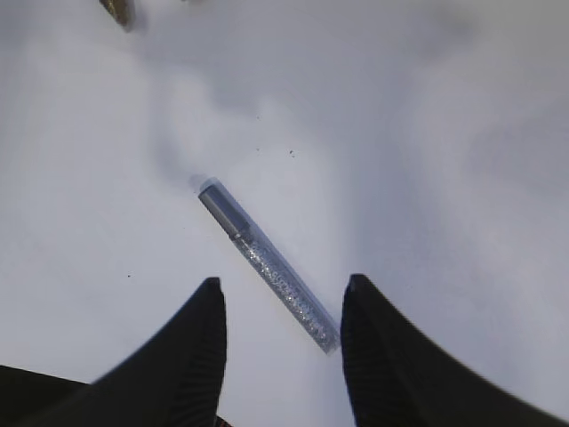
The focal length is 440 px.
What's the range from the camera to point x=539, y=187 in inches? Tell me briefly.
Point x=539, y=187 lies at roughly 10.3 inches from the camera.
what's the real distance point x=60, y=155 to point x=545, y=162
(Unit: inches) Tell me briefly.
Straight-line distance, point x=60, y=155 to point x=545, y=162: 10.9 inches.
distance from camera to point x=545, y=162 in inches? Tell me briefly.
Relative to the camera, point x=545, y=162 sits at a depth of 10.1 inches.
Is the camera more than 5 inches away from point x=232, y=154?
yes
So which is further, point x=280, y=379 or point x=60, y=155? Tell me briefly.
Of point x=280, y=379 and point x=60, y=155, the more distant from the viewpoint is point x=280, y=379.
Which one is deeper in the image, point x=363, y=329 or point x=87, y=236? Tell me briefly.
Of point x=87, y=236 and point x=363, y=329, the one with the larger depth is point x=87, y=236.
